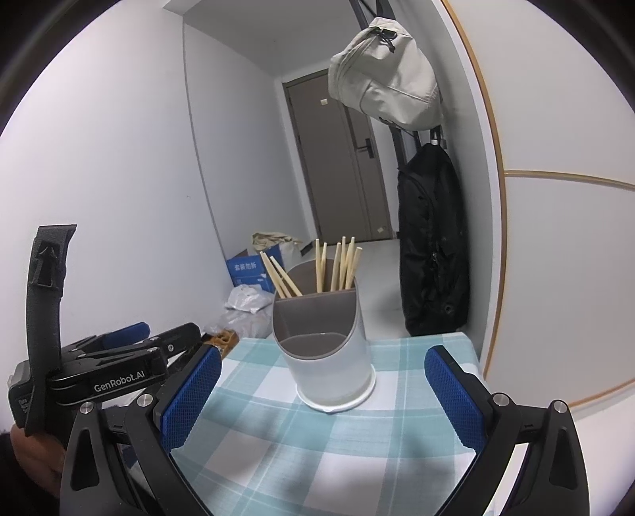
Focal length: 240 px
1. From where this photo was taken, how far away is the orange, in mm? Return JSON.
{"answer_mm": null}
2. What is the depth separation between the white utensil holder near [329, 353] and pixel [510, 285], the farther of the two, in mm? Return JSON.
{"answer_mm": 49}
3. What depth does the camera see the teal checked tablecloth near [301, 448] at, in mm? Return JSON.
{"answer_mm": 239}
